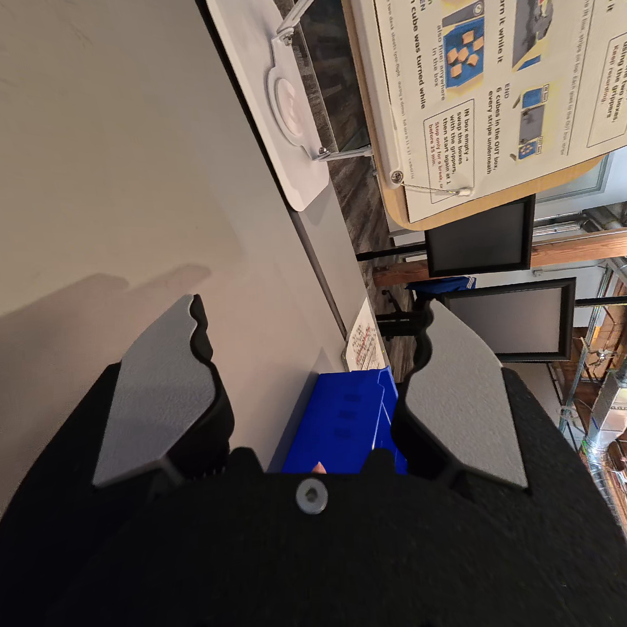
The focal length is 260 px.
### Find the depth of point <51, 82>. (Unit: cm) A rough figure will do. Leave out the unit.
14

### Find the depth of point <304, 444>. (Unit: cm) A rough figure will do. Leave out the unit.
31

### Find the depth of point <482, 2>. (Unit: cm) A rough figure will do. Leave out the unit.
21

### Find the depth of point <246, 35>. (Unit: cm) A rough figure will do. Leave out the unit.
28

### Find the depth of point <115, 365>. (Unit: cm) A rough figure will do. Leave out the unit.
8

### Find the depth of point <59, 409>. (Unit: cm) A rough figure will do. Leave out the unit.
14

